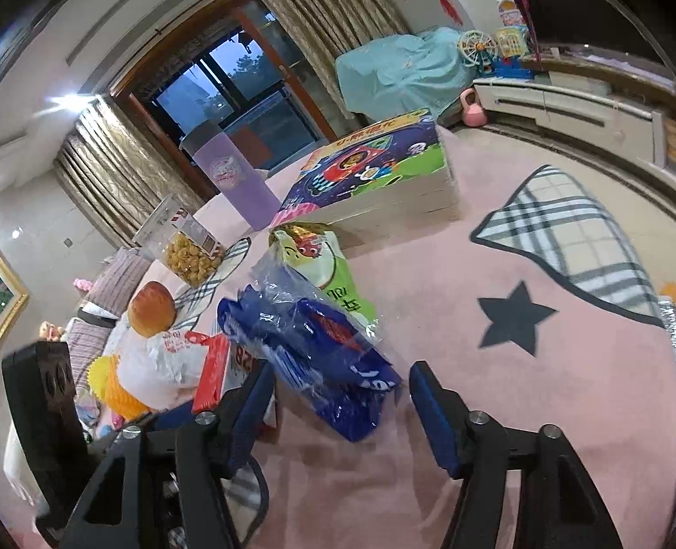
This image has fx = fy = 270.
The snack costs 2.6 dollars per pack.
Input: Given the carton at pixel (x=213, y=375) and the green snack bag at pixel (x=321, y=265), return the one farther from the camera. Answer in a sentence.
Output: Measured from the camera, the farther of the carton at pixel (x=213, y=375) and the green snack bag at pixel (x=321, y=265) is the green snack bag.
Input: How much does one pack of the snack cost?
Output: One pack of the snack costs 2.6 dollars.
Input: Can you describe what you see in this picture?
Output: My gripper is over a table with a pink cloth, where snack packages, a colorful box, a purple bottle, a jar and a round fruit sit in a living room.
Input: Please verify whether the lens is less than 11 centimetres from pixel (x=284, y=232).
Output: No.
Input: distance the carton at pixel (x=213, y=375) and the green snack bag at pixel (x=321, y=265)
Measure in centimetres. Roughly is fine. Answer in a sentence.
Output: A string stretched from the carton at pixel (x=213, y=375) to the green snack bag at pixel (x=321, y=265) would measure 11 centimetres.
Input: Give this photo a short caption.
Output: Gripper over a cluttered pink table
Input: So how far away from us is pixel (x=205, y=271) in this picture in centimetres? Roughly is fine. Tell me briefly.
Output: The camera is separated from pixel (x=205, y=271) by 40 centimetres.
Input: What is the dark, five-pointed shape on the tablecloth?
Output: A star
